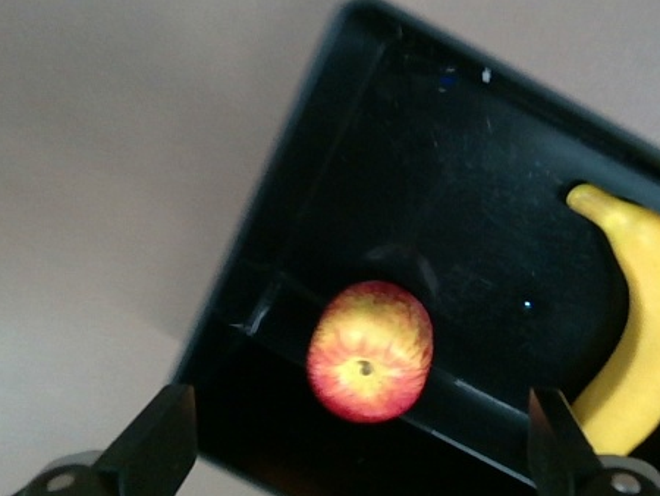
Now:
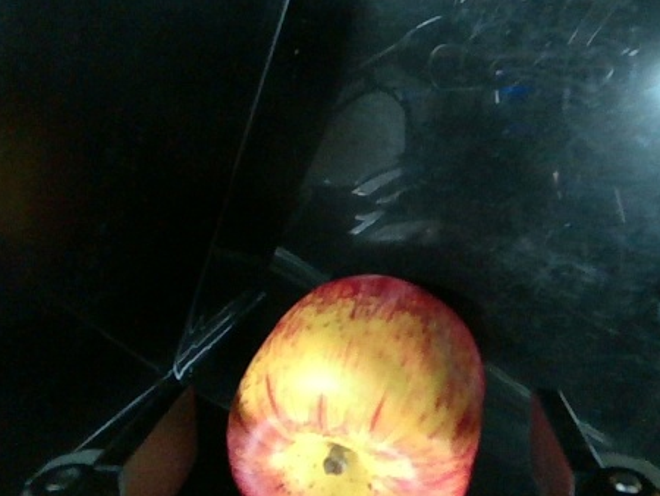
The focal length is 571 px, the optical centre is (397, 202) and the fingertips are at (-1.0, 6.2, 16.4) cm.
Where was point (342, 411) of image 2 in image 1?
[372, 345]
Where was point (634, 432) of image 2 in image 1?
[507, 366]
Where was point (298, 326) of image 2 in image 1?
[348, 306]
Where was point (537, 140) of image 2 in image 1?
[467, 216]
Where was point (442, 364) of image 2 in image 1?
[416, 326]
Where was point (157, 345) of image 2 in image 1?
[244, 315]
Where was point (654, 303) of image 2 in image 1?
[521, 301]
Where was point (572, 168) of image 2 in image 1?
[484, 231]
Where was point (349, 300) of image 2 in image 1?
[371, 294]
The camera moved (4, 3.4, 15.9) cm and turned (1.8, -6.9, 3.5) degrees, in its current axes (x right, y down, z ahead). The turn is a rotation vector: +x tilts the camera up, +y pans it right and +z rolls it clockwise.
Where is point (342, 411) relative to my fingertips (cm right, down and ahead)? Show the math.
Same point in image 1: (372, 345)
Lens distortion: small
With the camera's turn undone = (372, 345) rotated by (-1.8, 6.9, -3.5) degrees = (450, 364)
Disparity in x = 450 - 342 = 108 px
Pixels from centre = 450 - 397 = 53 px
Depth = (focal length * move right - pixels from centre * move ahead) / disparity = (571 * 4 - 53 * 15.9) / 108 = (2284 - 842.7) / 108 = 1441.3 / 108 = 13.3 cm
Right of the camera = (x - centre x) * depth / focal length = (342 - 397) * 13.3 / 571 = -1.3 cm
Down from the camera = (y - centre y) * depth / focal length = (411 - 202) * 13.3 / 571 = 4.9 cm
From the fingertips = (right, down, depth) - fingertips = (-1.3, 4.9, 13.3) - (-1.0, 6.2, 16.4) = (-0.3, -1.3, -3.1) cm
Would closing now pinch that exact spot? maybe
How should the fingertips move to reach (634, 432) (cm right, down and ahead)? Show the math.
Same point in image 1: (507, 366)
Lens distortion: small
With the camera's turn undone = (507, 366) rotated by (-1.8, 6.9, -3.5) degrees = (593, 382)
Disparity in y = 382 - 432 = -50 px
Pixels from centre = 382 - 202 = 180 px
Depth = (focal length * move down - pixels from centre * move ahead) / disparity = (571 * 3.4 - 180 * 15.9) / (-50) = (1941.4 - 2862) / (-50) = -920.6 / (-50) = 18.4 cm
Right of the camera = (x - centre x) * depth / focal length = (634 - 397) * 18.4 / 571 = 7.6 cm
Down from the camera = (y - centre y) * depth / focal length = (432 - 202) * 18.4 / 571 = 7.4 cm
From the fingertips = (right, down, depth) - fingertips = (7.6, 7.4, 18.4) - (-1.0, 6.2, 16.4) = (8.6, 1.2, 2.0) cm
Would closing now pinch that exact spot? no
